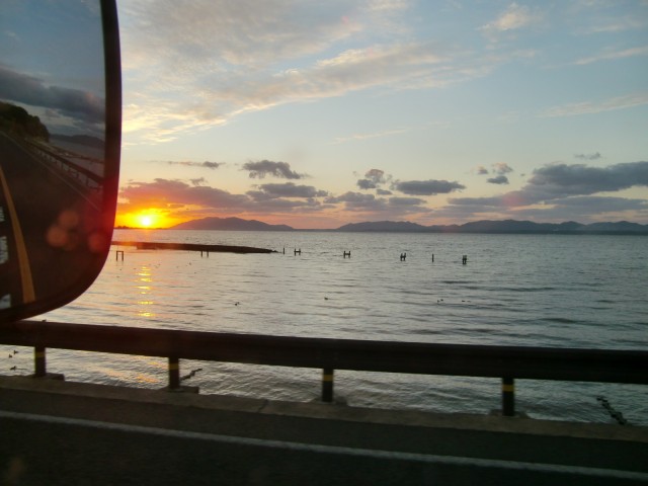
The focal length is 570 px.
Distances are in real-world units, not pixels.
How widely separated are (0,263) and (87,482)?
9.64ft

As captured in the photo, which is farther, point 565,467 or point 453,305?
point 453,305

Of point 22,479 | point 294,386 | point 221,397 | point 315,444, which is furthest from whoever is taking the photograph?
point 294,386

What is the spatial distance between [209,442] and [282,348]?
1.66 m

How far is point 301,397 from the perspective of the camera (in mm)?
13336

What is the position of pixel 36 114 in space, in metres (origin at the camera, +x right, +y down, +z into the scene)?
(-0.93, -0.41, 1.83)

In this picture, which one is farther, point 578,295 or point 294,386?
point 578,295

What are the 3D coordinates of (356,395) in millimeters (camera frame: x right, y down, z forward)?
(800, 3703, 13805)

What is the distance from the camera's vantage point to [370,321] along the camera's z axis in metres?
30.1

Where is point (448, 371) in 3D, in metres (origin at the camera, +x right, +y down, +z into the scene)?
(1.34, 1.39, 6.14)

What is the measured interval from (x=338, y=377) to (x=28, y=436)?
35.8ft

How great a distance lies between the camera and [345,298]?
4272cm

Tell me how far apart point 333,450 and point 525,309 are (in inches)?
1378

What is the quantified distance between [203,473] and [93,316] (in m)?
26.1

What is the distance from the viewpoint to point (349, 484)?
4242 mm

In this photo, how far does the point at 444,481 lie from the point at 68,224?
343 centimetres

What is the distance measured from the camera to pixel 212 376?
1518cm

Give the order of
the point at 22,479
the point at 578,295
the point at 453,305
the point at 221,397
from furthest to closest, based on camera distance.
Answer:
the point at 578,295
the point at 453,305
the point at 221,397
the point at 22,479

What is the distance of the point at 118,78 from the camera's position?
1990 millimetres

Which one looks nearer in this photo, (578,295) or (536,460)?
(536,460)

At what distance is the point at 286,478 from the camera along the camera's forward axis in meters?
4.33

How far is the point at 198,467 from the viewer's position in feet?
14.9

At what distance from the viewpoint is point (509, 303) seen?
40.7 m
